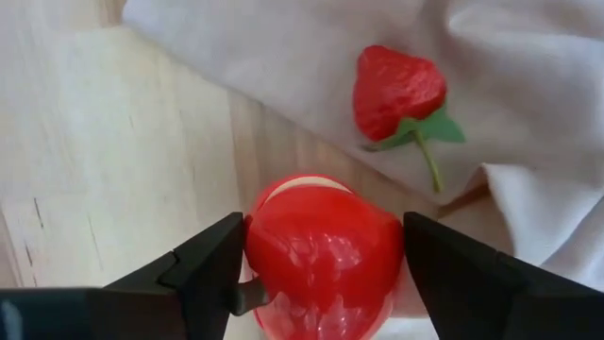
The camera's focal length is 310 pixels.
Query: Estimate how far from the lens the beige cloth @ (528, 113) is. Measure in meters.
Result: Roughly 0.101 m.
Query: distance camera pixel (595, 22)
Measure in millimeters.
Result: Roughly 90 mm.
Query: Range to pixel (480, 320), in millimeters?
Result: Roughly 69 mm.
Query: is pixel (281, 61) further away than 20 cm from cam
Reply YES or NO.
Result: NO.
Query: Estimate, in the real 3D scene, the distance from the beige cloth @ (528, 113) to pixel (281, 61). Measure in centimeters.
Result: Roughly 8.7 cm.
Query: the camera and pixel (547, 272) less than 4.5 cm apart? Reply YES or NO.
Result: NO.
